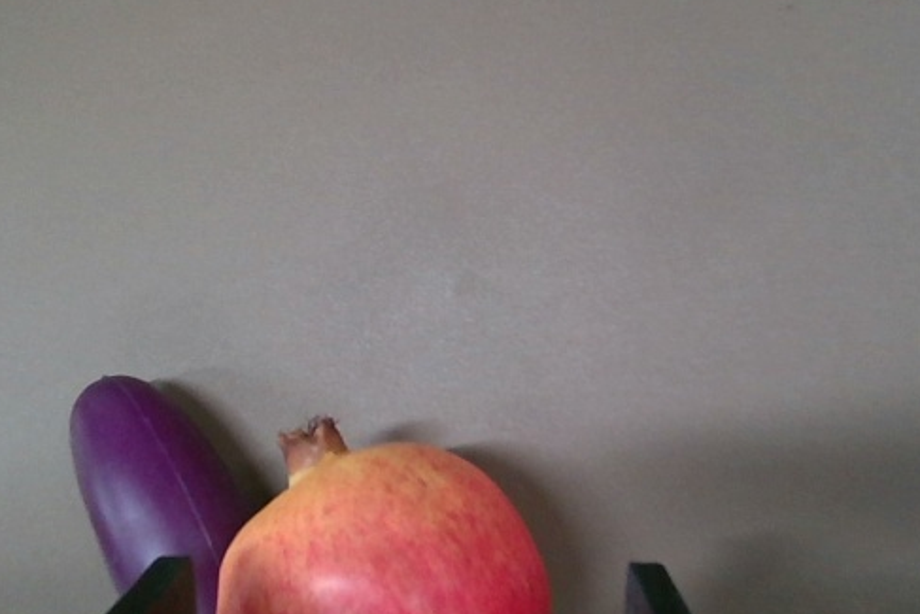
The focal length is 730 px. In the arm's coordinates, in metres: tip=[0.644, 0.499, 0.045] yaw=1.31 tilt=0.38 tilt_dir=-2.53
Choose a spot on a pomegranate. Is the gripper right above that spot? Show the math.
Pomegranate: pixel (382, 592)
Spot straight below the gripper: (417, 577)
Error right in the picture ≈ 0.001 m
Error up in the picture ≈ 0.002 m
Picture right, in the arm's axes = (cos(yaw), sin(yaw)) = (cos(1.31), sin(1.31)) = (0.258, 0.966)
Picture up, in the arm's axes = (-sin(yaw), cos(yaw)) = (-0.966, 0.258)
Move = error right × picture right + error up × picture up = 0.001 × (0.258, 0.966) + 0.002 × (-0.966, 0.258) = (-0.002, 0.001) m
Goal = tip + move = (0.644, 0.499) + (-0.002, 0.001) = (0.642, 0.500) m
Length of the move = √((-0.002)² + 0.001²) = 0.002 m
Lined up (within 0.02 m)? 0.002 < 0.02, so yes
